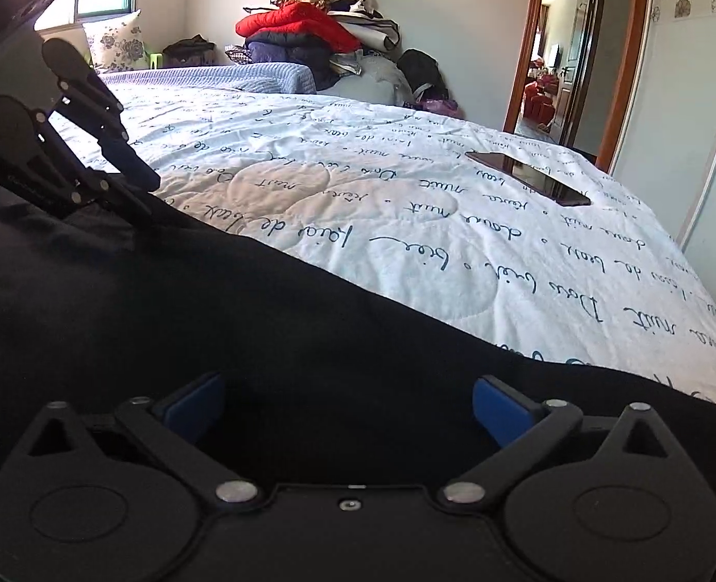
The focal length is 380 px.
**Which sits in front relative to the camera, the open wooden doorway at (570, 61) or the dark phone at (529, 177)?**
the dark phone

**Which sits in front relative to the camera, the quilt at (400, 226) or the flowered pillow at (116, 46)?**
the quilt

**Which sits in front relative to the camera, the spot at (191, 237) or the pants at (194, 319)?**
the pants at (194, 319)

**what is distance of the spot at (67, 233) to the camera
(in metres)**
0.201 m

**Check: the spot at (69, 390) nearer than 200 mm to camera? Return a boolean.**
true

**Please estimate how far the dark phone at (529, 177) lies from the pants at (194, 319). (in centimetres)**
38.8 cm

